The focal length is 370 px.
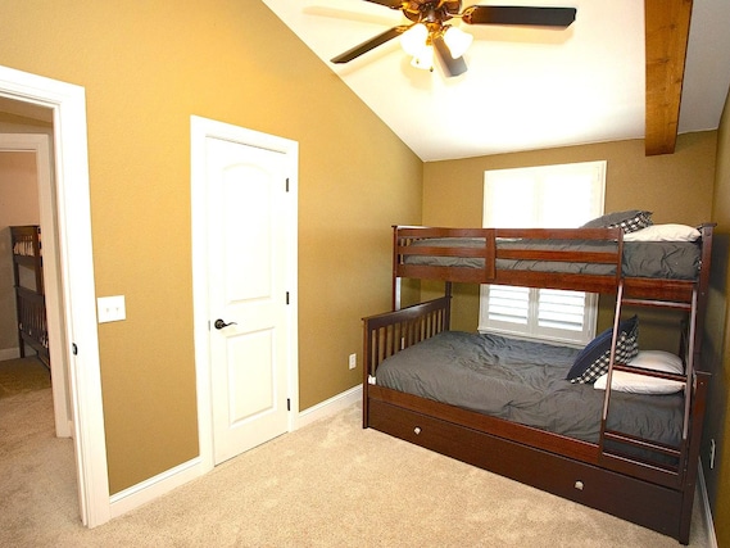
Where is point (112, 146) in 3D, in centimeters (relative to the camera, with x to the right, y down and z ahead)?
(-128, -64, 185)

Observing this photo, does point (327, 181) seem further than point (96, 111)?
Yes

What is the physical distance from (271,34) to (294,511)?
304 cm

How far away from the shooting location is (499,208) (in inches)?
153

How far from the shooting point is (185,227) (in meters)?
2.17

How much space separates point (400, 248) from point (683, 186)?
7.66ft

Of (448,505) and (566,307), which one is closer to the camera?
(448,505)

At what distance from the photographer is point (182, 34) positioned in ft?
6.87

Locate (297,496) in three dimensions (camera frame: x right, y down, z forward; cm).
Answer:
(-40, 131, 216)

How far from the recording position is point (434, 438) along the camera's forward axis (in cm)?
264

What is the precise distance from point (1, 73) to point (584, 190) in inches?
158

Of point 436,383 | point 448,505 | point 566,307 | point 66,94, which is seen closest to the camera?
point 66,94

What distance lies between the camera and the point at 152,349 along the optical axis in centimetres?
207

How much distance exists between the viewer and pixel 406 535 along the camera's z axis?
1.88 metres

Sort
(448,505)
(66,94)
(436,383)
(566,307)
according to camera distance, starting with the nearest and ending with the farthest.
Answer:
(66,94)
(448,505)
(436,383)
(566,307)

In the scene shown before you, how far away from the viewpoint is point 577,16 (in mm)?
2104

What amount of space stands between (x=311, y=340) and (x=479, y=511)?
5.34 ft

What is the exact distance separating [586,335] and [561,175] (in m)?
1.52

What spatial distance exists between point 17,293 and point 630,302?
6.13 meters

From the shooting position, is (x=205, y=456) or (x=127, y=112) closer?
(x=127, y=112)

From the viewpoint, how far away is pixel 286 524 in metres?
1.95

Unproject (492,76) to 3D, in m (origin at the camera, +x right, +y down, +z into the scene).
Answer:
(0.92, -1.43, 2.70)

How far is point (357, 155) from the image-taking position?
10.9 feet
